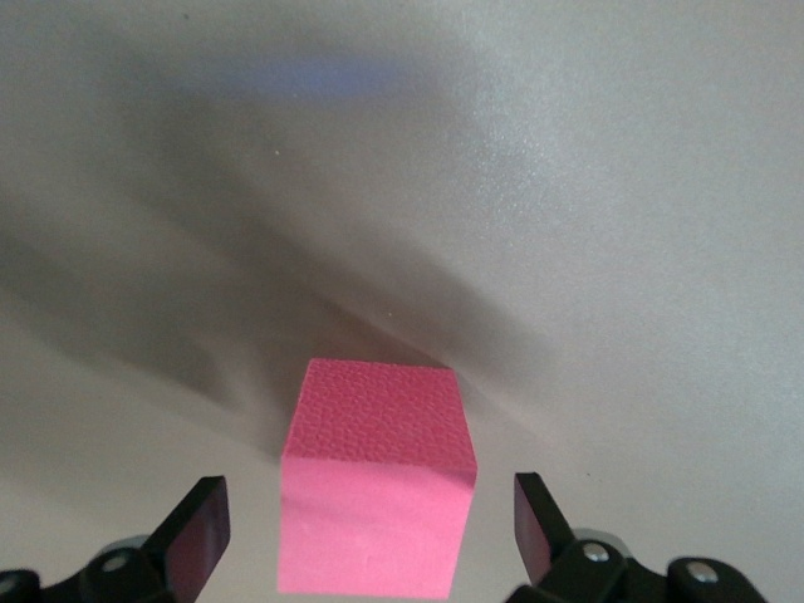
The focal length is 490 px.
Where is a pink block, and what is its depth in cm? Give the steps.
Position in the image: (378, 457)
Edge pixels: (282, 475), (474, 482)
Size in pixels = sqrt((474 - 282)^2 + (482 - 475)^2) = 192 px
Real size ≈ 5.7 cm
Depth = focal length * real size / size in pixels = 490 * 5.7 / 192 = 14.5 cm
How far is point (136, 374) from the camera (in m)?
0.199
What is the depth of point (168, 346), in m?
0.194
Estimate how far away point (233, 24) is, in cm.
15.1
